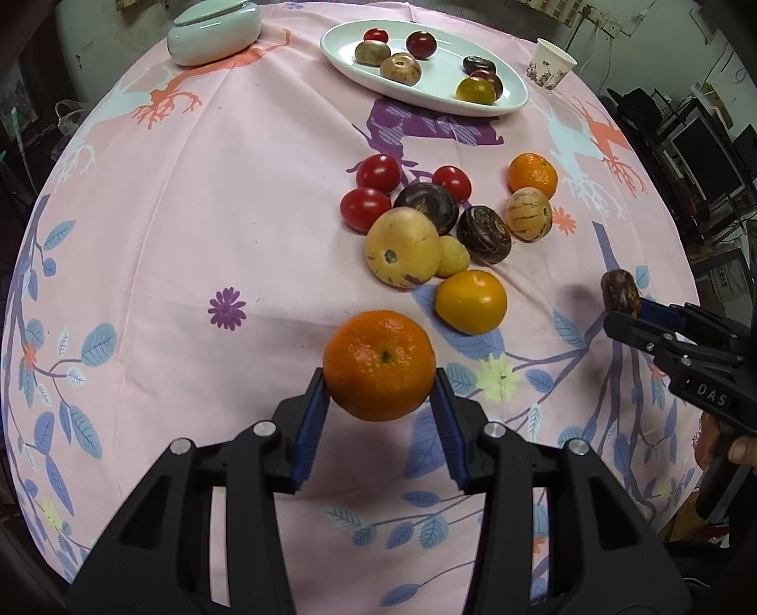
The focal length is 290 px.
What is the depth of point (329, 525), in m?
0.126
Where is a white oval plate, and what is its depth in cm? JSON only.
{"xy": [443, 73], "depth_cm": 27.5}
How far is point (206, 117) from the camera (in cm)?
19.9
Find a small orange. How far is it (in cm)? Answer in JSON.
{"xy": [529, 169], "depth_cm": 20.2}
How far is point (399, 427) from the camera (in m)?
0.151
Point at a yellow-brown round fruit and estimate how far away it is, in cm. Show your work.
Location: (403, 246)
Edge pixels: (376, 220), (431, 276)
Span in pixels = sqrt((431 - 376)^2 + (276 - 220)^2) = 78 px
Physical span: about 4.3 cm
Distance = focal length * physical span / span in pixels = 290 * 4.3 / 78 = 16.0 cm
